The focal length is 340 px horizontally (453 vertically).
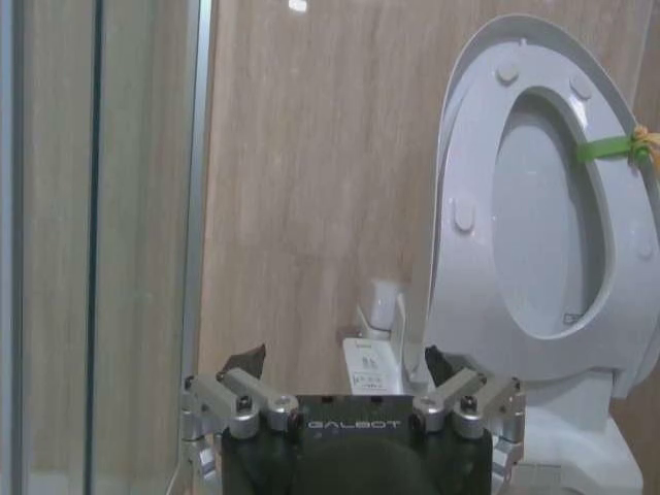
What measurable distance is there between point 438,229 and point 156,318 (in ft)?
1.860

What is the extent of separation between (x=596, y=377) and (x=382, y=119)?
0.565 metres

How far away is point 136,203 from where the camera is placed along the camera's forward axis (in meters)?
0.631

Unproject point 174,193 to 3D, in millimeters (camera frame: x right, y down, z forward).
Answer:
(-324, -91, 688)

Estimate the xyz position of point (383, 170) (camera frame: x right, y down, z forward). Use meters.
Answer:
(0.122, -0.149, 0.819)

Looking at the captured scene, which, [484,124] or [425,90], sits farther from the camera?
[425,90]

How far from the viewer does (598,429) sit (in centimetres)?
49.0

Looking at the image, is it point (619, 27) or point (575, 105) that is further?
point (619, 27)

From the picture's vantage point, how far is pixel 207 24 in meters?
0.705

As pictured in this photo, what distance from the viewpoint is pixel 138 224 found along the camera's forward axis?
0.638m

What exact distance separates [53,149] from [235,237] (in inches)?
15.70

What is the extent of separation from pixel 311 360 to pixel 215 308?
0.798 ft

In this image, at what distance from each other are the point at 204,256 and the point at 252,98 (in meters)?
0.289

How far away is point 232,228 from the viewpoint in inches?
30.25

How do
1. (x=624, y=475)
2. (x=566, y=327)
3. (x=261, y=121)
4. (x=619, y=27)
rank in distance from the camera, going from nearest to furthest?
(x=624, y=475) < (x=566, y=327) < (x=261, y=121) < (x=619, y=27)

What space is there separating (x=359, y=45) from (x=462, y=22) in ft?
0.851

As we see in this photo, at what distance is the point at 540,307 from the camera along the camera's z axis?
0.552 m

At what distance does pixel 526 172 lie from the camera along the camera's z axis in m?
0.561

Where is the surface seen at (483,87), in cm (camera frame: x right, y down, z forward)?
(24.1, -19.8, 53.6)

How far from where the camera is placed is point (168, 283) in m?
0.700

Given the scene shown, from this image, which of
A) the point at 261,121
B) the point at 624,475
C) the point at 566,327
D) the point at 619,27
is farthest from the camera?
the point at 619,27

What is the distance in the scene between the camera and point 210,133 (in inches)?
29.60
